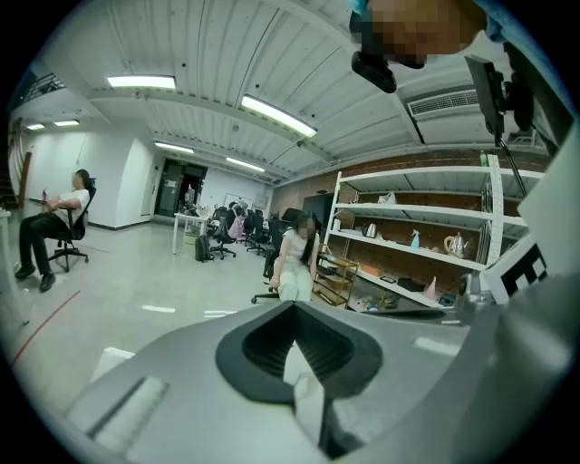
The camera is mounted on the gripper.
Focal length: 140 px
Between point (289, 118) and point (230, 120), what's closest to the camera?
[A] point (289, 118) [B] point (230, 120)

[A] point (289, 118)

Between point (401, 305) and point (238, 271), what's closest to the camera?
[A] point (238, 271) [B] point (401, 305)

[B] point (401, 305)

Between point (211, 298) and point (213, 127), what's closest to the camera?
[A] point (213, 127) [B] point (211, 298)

[B] point (211, 298)

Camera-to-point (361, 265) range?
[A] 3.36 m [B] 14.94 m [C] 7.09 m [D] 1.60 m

[D] 1.60 m

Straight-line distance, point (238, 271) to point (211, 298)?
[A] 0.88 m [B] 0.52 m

[A] 0.88 m

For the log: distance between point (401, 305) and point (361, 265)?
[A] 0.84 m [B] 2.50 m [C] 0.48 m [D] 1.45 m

[A] 0.84 m

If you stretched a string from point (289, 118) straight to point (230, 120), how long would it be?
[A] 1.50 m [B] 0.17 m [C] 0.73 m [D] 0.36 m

[A] 1.50 m

